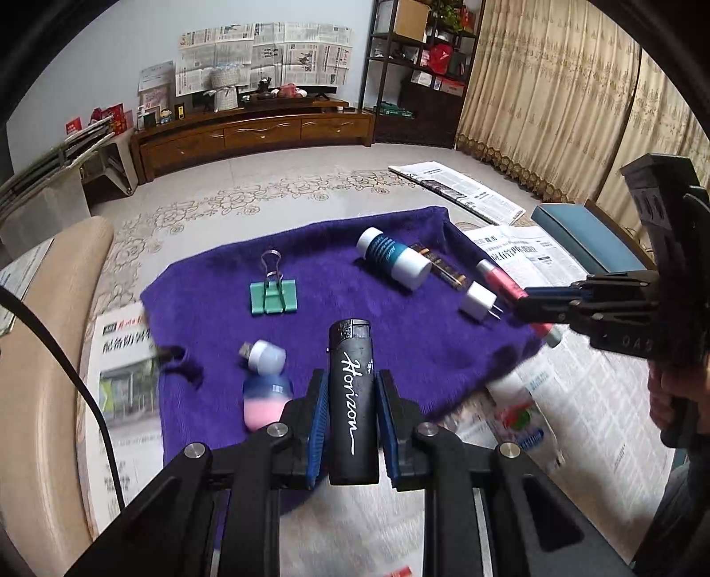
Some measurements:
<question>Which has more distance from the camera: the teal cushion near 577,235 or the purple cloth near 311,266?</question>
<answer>Looks like the teal cushion.</answer>
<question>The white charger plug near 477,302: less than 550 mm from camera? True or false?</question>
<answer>True.</answer>
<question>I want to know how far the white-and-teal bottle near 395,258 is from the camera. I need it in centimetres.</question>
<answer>Around 25.9 cm.</answer>
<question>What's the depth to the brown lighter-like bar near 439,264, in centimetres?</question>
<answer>It's 29.4 cm away.</answer>
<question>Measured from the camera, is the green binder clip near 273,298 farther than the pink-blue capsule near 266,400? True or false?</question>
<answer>True.</answer>
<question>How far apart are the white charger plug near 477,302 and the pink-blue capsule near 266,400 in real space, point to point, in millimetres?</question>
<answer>About 206 mm apart.</answer>
